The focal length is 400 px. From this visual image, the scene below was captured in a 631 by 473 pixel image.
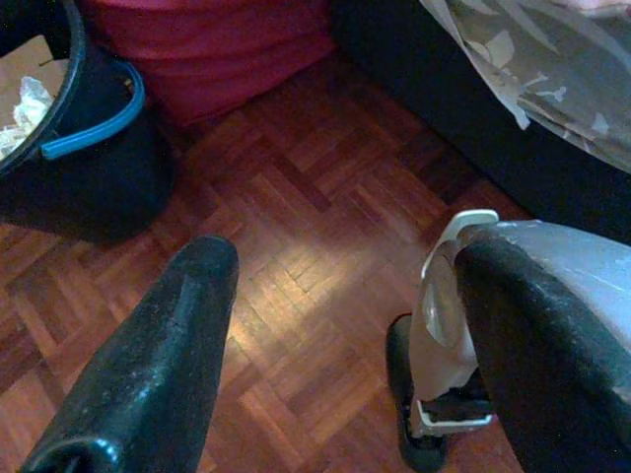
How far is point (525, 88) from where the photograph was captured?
383 millimetres

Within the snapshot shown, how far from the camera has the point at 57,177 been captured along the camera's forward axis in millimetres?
419

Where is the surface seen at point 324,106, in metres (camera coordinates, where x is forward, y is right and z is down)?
(0.684, 0.013, -0.222)

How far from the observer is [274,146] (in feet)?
2.22

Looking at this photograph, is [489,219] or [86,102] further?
[86,102]

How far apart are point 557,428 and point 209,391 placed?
0.195ft

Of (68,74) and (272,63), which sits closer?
(68,74)

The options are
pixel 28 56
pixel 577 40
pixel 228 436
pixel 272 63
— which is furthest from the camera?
pixel 272 63

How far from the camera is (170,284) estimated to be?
71 mm

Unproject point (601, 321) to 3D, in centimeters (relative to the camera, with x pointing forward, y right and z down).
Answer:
(6.2, 4.5, 1.4)

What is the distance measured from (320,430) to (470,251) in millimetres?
527

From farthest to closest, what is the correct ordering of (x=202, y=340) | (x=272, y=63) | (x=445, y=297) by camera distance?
1. (x=272, y=63)
2. (x=445, y=297)
3. (x=202, y=340)

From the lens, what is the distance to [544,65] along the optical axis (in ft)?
1.16

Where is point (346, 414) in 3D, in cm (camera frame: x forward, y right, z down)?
(54.9, 4.0, 24.9)

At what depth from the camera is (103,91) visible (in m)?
0.43

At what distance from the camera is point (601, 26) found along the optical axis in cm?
28.6

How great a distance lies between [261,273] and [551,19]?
0.47 metres

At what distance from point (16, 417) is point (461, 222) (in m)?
0.70

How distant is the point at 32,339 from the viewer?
0.63m

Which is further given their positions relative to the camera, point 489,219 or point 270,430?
point 270,430

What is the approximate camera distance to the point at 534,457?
0.07 m

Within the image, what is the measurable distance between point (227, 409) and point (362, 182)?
0.40m

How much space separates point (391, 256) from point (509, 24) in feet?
1.11
